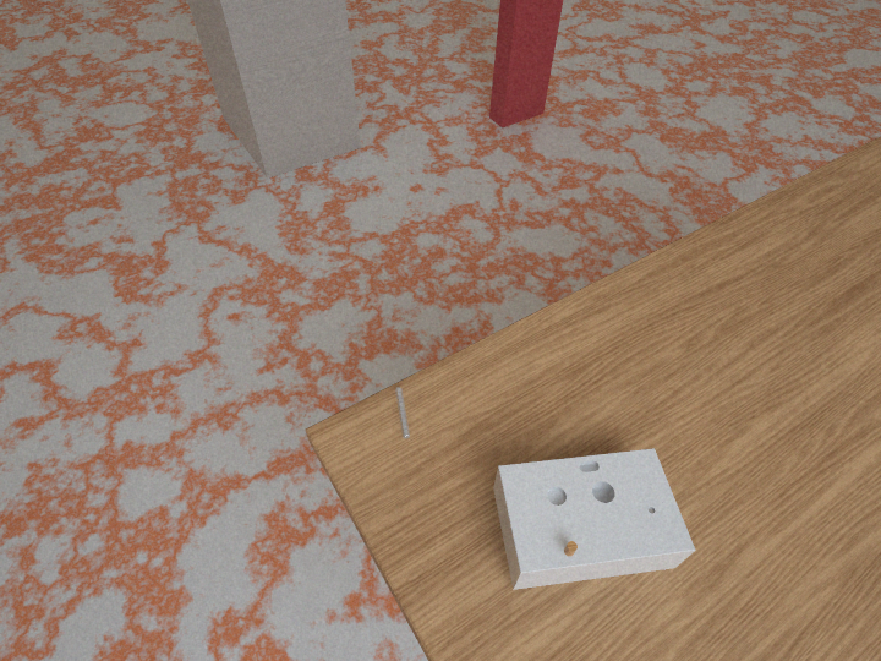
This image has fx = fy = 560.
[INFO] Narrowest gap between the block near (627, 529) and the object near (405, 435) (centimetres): 9 cm
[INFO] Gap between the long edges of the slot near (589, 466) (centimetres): 1 cm
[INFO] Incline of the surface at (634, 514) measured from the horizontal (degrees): 0°
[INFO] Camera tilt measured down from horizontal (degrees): 51°
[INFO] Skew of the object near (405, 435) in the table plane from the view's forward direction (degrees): 12°
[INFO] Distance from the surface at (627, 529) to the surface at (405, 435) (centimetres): 21 cm
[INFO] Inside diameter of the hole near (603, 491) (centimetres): 2 cm
